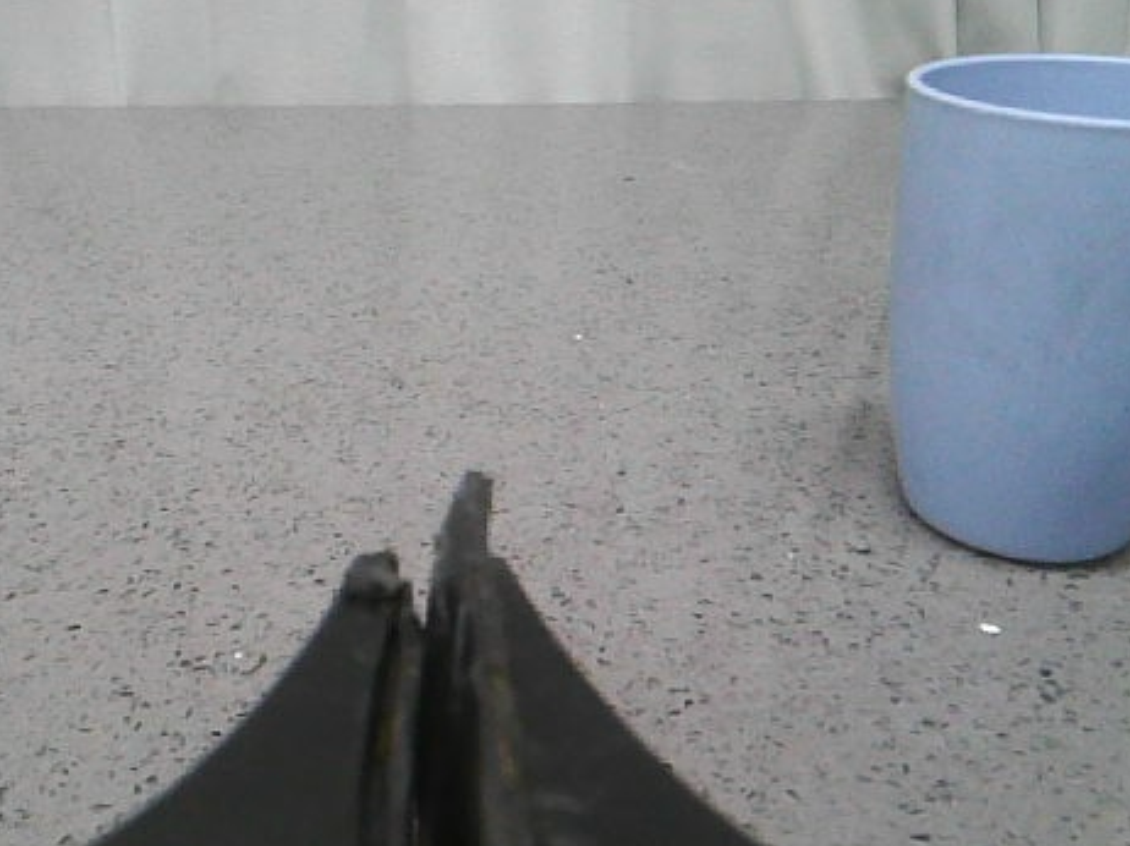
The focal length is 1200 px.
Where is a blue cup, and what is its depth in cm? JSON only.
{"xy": [1055, 299], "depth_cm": 24.6}
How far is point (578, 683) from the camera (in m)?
0.091
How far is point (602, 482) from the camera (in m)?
0.318
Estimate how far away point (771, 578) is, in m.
0.276
